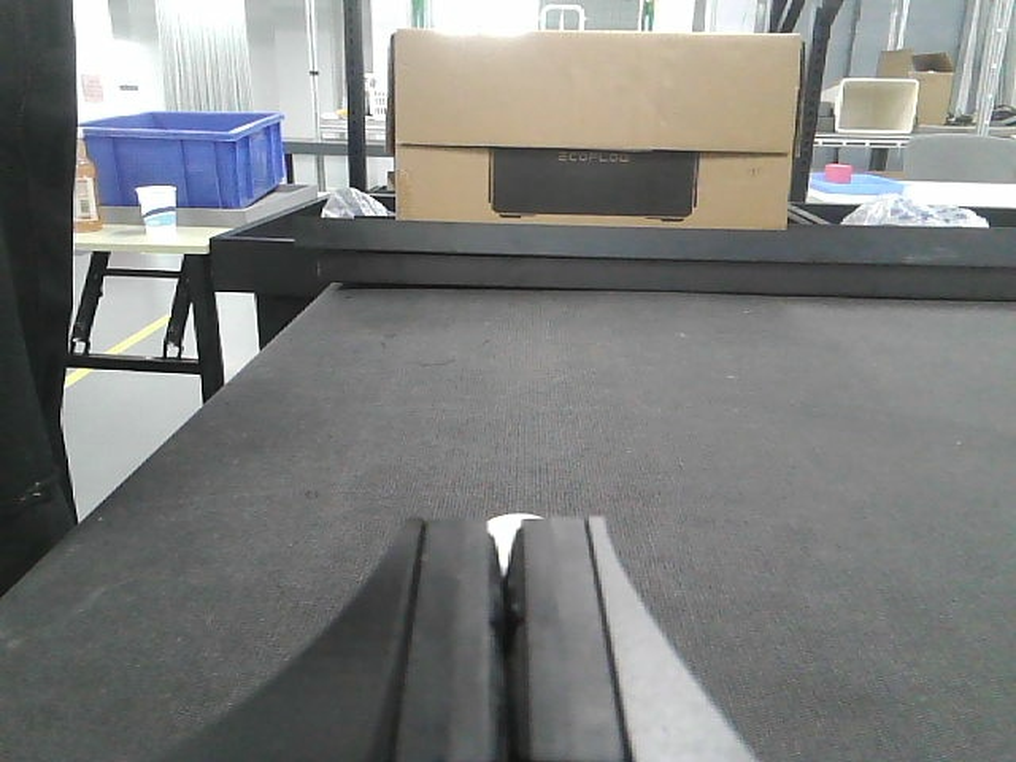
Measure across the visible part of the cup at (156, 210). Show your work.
Physical span ≈ 9.0 cm
Edge pixels: (156, 186), (156, 235)
Span in pixels = 235 − 186 = 49 px
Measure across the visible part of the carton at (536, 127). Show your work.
Physical span ≈ 47.1 cm
Edge pixels: (389, 124), (794, 133)
Span in pixels = √((794 − 389)² + (133 − 124)²) = 405 px
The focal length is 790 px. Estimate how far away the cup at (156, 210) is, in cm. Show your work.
Distance from the camera = focal length × physical span / span in pixels = 790 × 9.0 / 49 = 145.1 cm
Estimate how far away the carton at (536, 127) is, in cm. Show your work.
Distance from the camera = focal length × physical span / span in pixels = 790 × 47.1 / 405 = 91.9 cm
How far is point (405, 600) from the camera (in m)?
0.088
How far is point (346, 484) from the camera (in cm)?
47.9
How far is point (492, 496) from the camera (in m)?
0.465
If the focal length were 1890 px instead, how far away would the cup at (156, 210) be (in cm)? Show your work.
Distance from the camera = focal length × physical span / span in pixels = 1890 × 9.0 / 49 = 347.1 cm
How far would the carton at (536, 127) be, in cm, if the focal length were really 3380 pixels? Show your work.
Distance from the camera = focal length × physical span / span in pixels = 3380 × 47.1 / 405 = 393.1 cm
